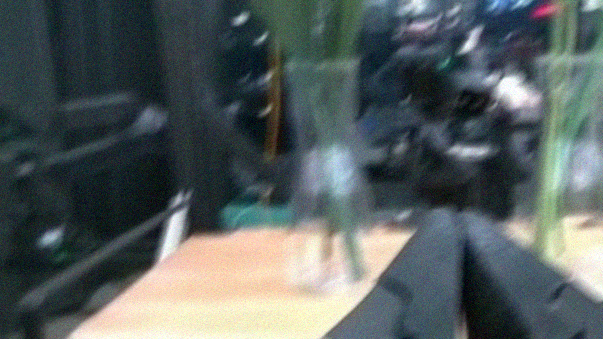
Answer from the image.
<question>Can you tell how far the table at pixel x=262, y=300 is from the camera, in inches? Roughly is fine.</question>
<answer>14 in</answer>
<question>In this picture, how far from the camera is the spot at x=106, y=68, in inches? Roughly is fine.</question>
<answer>107 in</answer>
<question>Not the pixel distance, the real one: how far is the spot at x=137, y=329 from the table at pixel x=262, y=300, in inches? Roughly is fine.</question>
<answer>3 in</answer>
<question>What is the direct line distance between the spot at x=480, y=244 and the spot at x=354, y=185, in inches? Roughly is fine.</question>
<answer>11 in</answer>
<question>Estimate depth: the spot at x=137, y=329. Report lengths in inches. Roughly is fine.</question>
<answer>13 in</answer>
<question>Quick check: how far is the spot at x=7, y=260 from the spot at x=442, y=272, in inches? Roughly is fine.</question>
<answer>36 in</answer>
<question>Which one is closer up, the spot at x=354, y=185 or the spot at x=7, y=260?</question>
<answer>The spot at x=354, y=185</answer>
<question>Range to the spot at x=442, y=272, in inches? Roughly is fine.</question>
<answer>3 in</answer>
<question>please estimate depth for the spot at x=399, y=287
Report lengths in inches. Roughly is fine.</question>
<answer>3 in</answer>
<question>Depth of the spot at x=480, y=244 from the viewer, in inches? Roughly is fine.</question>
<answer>3 in</answer>
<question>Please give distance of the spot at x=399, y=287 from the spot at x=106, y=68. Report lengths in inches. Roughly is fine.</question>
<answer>111 in</answer>
